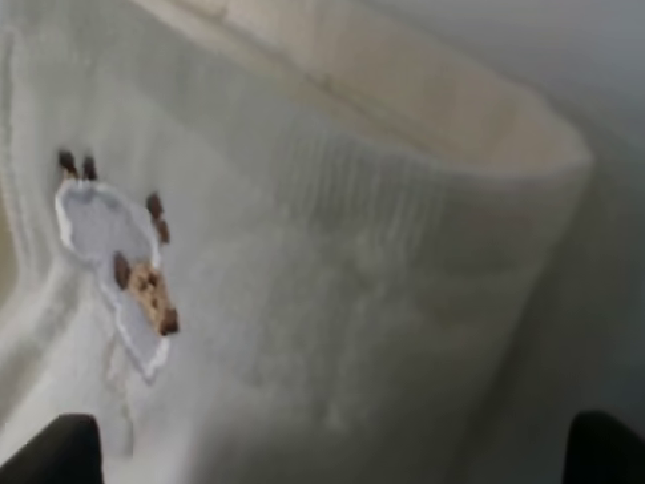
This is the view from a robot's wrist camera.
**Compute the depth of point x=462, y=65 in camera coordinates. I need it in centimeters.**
Approximately 13.5 centimeters.

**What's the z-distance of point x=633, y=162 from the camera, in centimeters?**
Approximately 11.7 centimeters.

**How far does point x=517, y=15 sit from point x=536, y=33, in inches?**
Approximately 0.2 inches.

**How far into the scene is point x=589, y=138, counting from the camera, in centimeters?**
Approximately 12.1 centimeters.

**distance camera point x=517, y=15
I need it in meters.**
Approximately 0.124 meters.

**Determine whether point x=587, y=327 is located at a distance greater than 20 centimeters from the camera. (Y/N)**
N.

